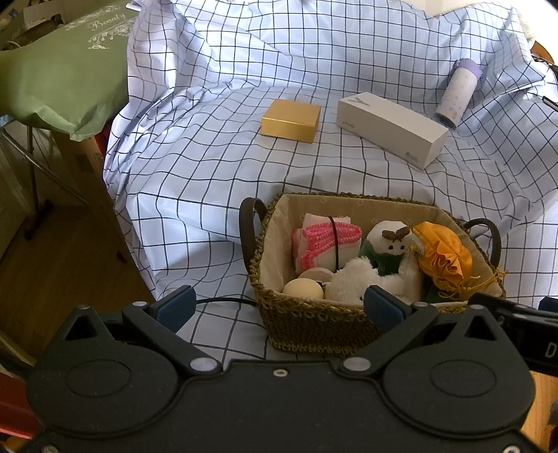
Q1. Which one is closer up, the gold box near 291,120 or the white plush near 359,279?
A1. white plush

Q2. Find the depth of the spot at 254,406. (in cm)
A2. 4.6

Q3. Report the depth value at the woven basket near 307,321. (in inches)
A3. 7.0

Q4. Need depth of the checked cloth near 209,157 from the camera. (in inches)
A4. 14.3

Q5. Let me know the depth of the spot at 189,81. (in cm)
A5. 48.4

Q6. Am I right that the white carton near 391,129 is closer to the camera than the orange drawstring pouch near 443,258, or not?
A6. no

